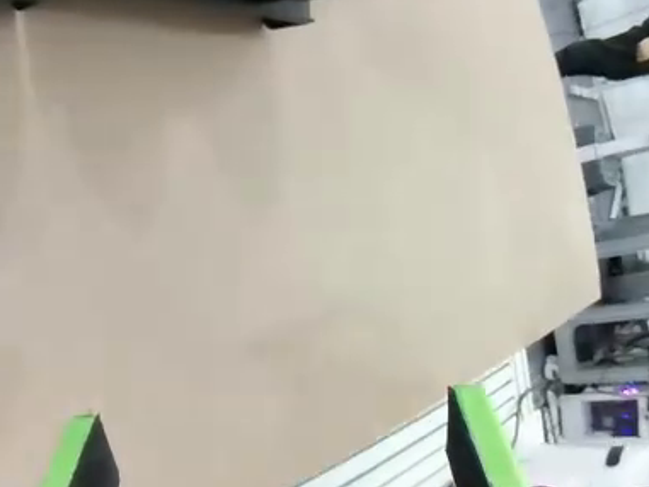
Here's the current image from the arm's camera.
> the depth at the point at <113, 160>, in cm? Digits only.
40.8
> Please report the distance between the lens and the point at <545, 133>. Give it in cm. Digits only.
92.0
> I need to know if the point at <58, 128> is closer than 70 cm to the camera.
yes
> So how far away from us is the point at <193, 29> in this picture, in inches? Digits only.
18.5
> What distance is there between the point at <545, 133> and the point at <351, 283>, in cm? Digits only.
52.5
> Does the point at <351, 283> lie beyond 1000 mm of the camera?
no
